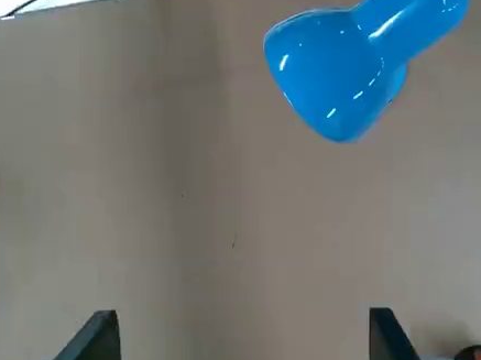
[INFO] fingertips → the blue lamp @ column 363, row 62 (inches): 7.7
